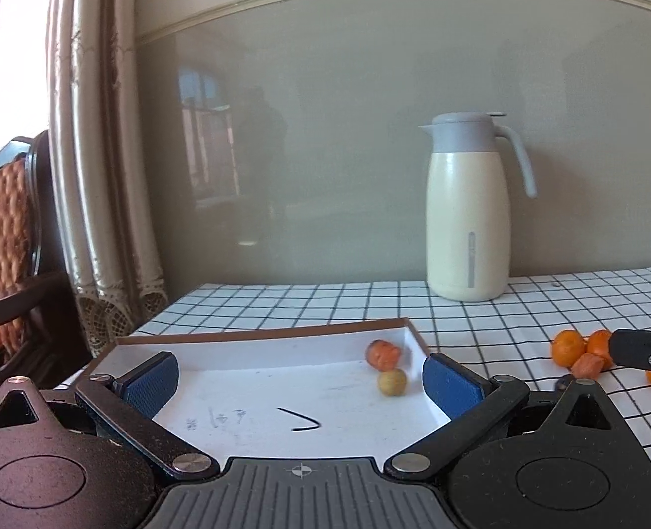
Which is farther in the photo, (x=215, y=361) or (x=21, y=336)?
(x=21, y=336)

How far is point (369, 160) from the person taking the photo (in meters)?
0.630

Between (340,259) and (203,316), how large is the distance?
0.876 ft

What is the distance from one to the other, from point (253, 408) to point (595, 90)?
75.9 cm

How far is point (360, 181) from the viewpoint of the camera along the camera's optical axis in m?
0.642

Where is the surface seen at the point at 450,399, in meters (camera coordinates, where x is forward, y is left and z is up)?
(0.115, -0.043, -0.045)

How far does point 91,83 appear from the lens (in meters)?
0.548

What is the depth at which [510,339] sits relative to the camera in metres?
0.408

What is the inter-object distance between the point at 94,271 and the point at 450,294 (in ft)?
2.081

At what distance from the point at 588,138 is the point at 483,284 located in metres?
0.368

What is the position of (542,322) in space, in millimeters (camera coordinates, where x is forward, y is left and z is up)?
(431, -289, -76)

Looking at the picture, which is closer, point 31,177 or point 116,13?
point 116,13

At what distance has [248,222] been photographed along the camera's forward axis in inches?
27.56

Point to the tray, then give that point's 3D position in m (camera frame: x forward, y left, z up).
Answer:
(262, 338), at (0.386, 0.066, -0.078)

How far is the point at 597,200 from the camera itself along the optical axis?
0.557m

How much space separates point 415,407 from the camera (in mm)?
308

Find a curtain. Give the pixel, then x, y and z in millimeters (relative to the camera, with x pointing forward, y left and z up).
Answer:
(103, 146), at (600, 424, 230)

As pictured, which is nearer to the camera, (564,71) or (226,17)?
(564,71)

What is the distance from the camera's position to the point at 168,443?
0.064 m
